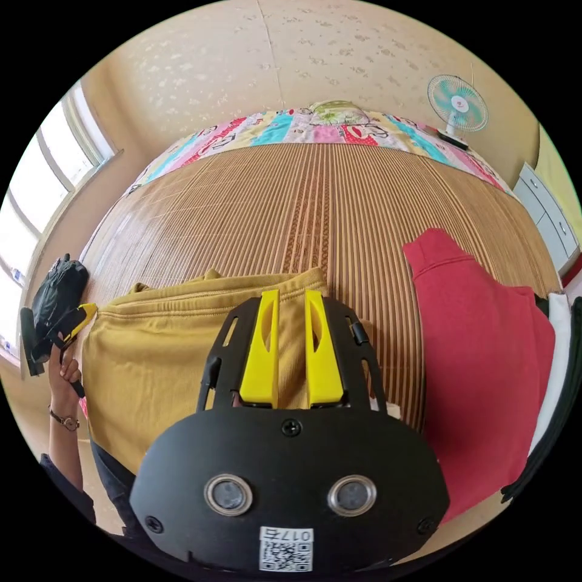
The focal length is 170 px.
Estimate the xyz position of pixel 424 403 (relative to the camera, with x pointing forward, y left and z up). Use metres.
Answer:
(0.139, -0.161, -0.128)

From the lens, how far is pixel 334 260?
23.5 cm

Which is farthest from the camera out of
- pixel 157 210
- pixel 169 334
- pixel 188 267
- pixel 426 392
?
pixel 157 210

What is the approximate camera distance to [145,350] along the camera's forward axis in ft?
0.604

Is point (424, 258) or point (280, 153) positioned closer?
point (424, 258)

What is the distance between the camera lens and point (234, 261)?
255 millimetres

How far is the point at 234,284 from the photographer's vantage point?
0.211m

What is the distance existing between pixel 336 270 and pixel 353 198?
0.576 ft

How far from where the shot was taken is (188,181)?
0.426 m

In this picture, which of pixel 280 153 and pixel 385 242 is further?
pixel 280 153

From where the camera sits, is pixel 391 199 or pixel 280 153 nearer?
pixel 391 199

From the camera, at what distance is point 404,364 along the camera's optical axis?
0.165 meters

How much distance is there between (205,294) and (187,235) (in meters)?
0.188

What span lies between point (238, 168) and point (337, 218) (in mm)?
356

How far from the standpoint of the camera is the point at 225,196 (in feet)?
1.111

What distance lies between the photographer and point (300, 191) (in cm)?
31.2

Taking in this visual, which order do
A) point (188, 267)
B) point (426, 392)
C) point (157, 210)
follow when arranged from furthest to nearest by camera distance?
point (157, 210) → point (188, 267) → point (426, 392)

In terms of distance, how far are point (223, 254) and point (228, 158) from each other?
465 millimetres

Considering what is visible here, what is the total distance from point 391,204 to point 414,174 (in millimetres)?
205

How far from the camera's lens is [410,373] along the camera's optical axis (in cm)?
15.9

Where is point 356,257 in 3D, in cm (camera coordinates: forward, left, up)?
(23.2, -9.5, 5.8)

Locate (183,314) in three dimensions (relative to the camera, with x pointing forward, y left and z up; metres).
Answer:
(0.205, 0.147, -0.025)

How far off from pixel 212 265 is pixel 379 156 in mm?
548
